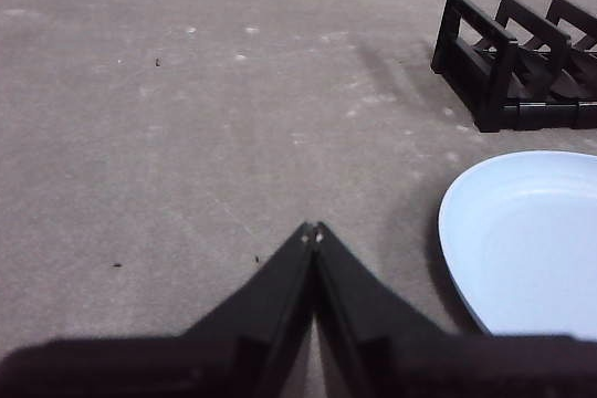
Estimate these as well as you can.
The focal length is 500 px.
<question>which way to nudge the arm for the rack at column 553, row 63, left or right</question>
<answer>Right.</answer>
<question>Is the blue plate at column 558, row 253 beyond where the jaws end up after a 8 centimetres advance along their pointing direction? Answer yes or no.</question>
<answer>Yes.</answer>
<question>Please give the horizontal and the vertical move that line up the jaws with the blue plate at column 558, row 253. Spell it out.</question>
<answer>Right fourteen centimetres, then down nine centimetres.</answer>
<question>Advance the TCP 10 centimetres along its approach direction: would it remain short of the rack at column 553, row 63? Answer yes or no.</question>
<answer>Yes.</answer>
